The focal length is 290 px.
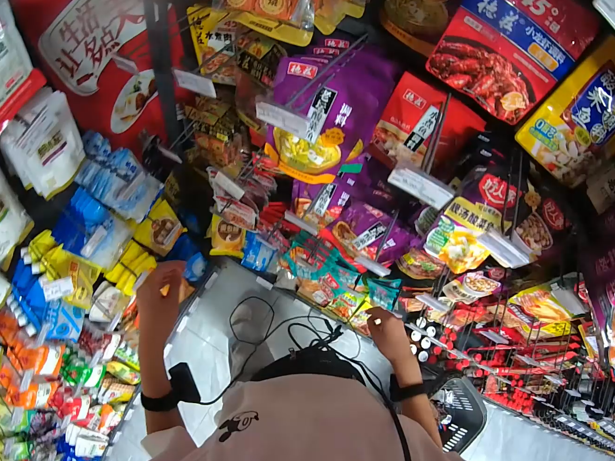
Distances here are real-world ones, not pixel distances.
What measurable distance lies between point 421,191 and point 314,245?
0.651m

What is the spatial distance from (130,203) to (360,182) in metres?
0.642

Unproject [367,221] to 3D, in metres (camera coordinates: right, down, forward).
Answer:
(0.160, -0.024, 0.757)

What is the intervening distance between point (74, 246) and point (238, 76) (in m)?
0.603

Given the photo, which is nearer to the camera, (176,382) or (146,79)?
(176,382)

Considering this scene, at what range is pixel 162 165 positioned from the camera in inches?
50.35

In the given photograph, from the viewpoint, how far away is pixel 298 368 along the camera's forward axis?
1.841 feet

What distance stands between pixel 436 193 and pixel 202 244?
117.0cm

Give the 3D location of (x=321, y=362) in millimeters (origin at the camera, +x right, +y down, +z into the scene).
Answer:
(30, 280, 570)

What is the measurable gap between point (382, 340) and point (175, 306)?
374mm

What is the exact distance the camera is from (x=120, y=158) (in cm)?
61.5

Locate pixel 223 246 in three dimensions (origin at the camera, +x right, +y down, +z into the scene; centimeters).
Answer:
(-39.2, 6.9, 129.8)

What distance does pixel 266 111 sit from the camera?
36.8cm

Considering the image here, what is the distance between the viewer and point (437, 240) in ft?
1.882

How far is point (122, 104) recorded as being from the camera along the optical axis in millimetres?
789

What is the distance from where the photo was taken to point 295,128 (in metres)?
0.378

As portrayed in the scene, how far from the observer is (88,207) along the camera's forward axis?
1.936 feet

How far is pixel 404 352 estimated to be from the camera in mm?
470

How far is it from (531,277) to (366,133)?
0.550m
